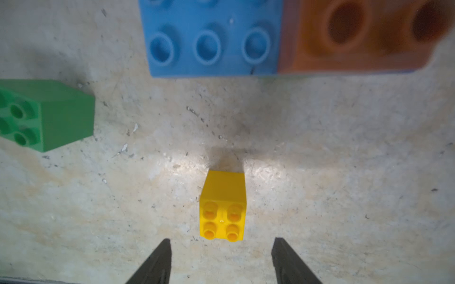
Prompt: Which is positioned closer to the gripper's fingertips, the blue brick at pixel (206, 37) or the green brick at pixel (46, 110)?
Response: the blue brick

Prompt: Moving forward 5cm, would the gripper's fingertips stop short of the yellow brick at pixel (223, 196)? (Y/N)
Response: N

Prompt: In which vertical direction within the image would the gripper move away from the yellow brick at pixel (223, 196)?
Response: down

Prompt: To get to the yellow brick at pixel (223, 196), must the green brick at pixel (46, 110) move right or left in the picture?
Response: right

